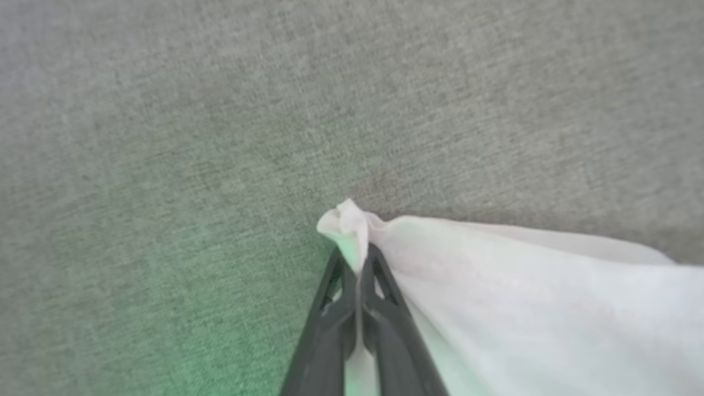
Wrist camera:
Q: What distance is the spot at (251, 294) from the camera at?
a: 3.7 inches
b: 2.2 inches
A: a
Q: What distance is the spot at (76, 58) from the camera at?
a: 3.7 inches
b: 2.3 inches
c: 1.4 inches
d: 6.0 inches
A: a
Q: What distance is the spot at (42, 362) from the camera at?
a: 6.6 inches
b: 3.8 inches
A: b
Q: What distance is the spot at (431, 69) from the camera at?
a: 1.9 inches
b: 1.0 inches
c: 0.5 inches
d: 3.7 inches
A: d
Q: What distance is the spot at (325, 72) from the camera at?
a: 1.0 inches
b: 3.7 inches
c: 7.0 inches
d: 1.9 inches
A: b
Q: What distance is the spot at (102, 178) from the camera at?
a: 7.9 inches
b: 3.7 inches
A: b
